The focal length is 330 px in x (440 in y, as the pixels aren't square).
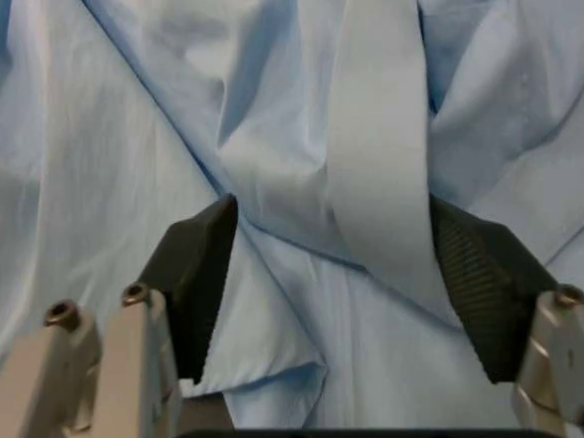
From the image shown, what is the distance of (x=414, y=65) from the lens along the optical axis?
0.441ft

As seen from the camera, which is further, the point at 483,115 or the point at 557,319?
the point at 483,115

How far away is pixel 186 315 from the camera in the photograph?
88 mm

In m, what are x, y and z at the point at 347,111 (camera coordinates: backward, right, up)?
(-0.137, 0.024, 0.034)

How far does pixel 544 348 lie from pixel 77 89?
0.227 metres

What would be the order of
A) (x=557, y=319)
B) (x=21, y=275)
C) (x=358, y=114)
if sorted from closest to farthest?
(x=557, y=319) → (x=358, y=114) → (x=21, y=275)

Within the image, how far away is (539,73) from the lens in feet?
0.467

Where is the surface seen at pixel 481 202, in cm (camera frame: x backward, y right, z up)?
(-15.5, 9.2, 0.6)

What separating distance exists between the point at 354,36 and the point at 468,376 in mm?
125

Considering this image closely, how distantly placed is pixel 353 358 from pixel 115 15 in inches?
7.93

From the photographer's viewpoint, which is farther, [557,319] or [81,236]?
[81,236]

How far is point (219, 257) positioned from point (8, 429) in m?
0.062

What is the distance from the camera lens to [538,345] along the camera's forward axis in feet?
0.265

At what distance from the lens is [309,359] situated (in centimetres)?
14.9

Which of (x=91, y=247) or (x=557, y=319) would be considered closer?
(x=557, y=319)

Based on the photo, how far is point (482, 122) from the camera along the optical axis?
0.144 m

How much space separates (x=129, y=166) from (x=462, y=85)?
0.172m

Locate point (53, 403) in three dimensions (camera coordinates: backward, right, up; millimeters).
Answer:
(-70, -51, -29)

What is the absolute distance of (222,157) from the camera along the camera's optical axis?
6.90 inches

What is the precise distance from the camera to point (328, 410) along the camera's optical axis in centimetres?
15.2

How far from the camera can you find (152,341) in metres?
0.077

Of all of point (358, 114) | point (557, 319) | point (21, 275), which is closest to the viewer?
point (557, 319)

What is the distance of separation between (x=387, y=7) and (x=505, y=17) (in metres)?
0.050
